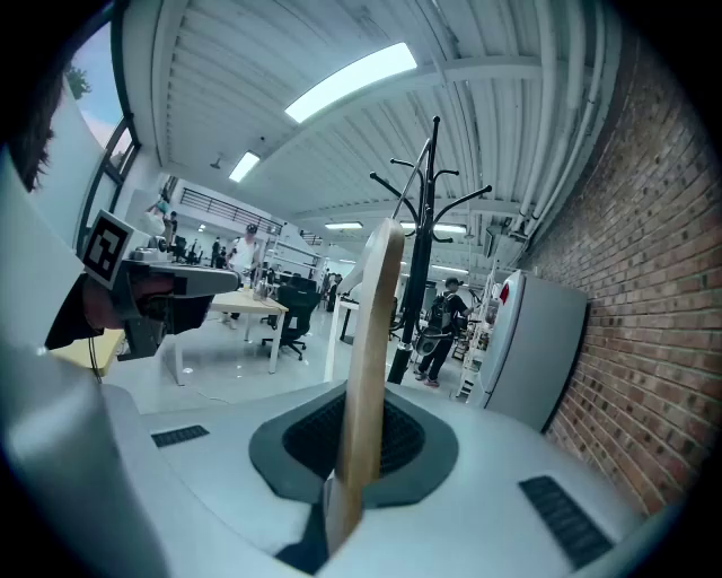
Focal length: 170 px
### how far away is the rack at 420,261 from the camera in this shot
Estimated at 0.51 m.

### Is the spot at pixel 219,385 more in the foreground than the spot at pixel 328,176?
Yes

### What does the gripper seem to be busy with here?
Handling a wooden-handled object

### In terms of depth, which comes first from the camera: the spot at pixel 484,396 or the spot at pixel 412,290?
the spot at pixel 412,290

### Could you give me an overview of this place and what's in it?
This is a fisheye view of a bright, busy indoor workspace with a white ribbed ceiling and long lights. A wooden piece stands up in the foreground, with desks, an office chair and several people further back. A brick wall runs along one side.

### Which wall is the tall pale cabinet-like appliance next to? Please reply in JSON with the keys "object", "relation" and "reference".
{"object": "tall pale cabinet-like appliance", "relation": "next to", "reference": "brick wall"}

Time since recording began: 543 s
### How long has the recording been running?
The recording has been running for 543 seconds.

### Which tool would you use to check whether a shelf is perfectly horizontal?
A spirit level

